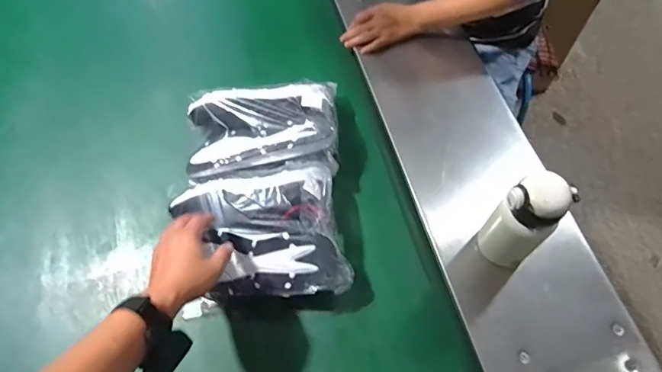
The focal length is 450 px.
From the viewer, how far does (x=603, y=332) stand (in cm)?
67.4

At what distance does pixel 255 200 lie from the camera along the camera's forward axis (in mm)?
720

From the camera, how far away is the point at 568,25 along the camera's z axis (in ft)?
4.901

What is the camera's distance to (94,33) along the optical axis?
4.036 feet

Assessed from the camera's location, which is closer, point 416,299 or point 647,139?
point 416,299

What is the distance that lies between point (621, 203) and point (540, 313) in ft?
3.646

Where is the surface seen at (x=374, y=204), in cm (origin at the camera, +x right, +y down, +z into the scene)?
(7.7, 3.3, 79.5)

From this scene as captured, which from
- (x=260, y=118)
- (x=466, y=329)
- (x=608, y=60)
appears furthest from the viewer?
(x=608, y=60)

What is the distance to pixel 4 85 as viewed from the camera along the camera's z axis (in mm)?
1003

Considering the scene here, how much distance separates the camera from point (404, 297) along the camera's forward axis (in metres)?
0.719

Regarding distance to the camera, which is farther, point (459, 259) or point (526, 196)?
point (459, 259)

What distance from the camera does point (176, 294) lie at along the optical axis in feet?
1.694

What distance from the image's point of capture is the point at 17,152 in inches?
36.53

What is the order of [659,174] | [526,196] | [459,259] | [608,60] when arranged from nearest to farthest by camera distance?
[526,196], [459,259], [659,174], [608,60]

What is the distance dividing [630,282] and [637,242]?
0.138 meters

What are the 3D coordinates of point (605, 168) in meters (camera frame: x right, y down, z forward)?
(0.981, -0.061, 1.626)

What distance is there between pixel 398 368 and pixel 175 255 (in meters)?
0.367

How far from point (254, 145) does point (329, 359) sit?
0.375 meters

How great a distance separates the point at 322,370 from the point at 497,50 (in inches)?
32.40

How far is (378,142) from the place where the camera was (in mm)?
875

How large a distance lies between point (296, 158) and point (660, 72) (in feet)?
5.925

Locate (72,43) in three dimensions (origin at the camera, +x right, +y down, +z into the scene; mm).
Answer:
(-667, -368, 1175)
